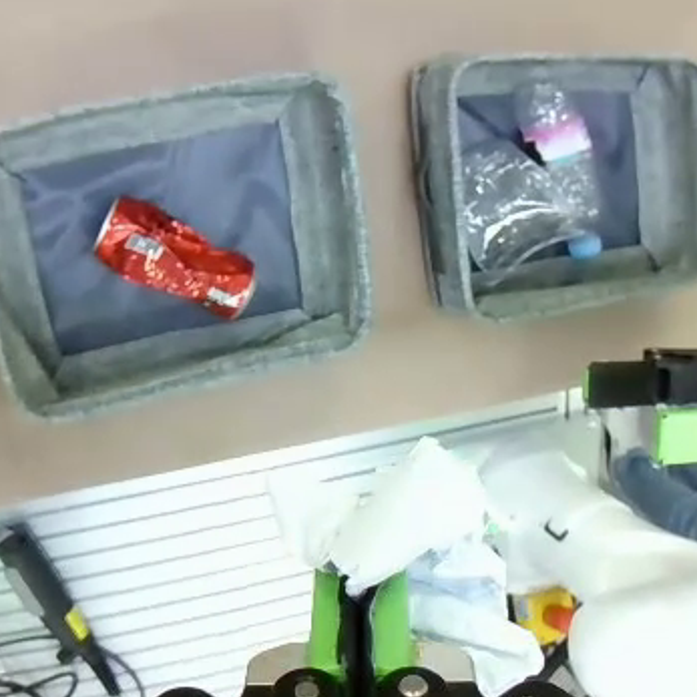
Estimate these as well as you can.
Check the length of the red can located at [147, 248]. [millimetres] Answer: 124
